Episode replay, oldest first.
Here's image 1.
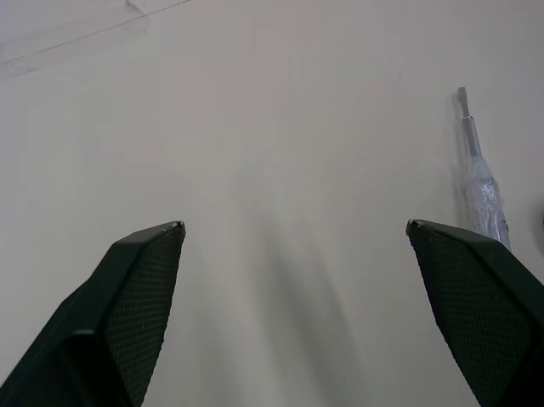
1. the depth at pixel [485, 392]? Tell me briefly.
Estimated at 2.6 inches.
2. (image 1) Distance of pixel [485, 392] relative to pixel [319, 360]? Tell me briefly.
Approximately 3.0 inches.
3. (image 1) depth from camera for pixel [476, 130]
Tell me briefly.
I'd estimate 6.7 inches.
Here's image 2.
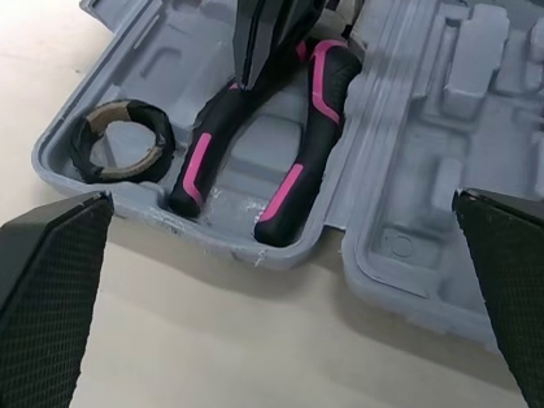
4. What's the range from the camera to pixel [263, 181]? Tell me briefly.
Roughly 7.8 inches.
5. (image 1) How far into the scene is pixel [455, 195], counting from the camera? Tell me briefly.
It's roughly 6.2 inches from the lens.
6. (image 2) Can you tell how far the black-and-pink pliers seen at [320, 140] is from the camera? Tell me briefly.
7.8 inches from the camera.
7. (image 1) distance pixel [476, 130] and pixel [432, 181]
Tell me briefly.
1.6 inches or so.
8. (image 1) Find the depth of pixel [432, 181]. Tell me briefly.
The depth is 6.4 inches.
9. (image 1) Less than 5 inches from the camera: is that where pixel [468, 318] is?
yes
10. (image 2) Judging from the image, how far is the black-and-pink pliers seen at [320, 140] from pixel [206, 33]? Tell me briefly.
Just about 3.4 inches.
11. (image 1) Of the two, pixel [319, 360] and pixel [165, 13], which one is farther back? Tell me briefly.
Pixel [165, 13] is more distant.
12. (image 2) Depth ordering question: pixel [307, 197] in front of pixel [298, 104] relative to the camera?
yes
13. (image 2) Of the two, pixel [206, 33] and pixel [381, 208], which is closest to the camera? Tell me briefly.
The nearer one is pixel [381, 208].
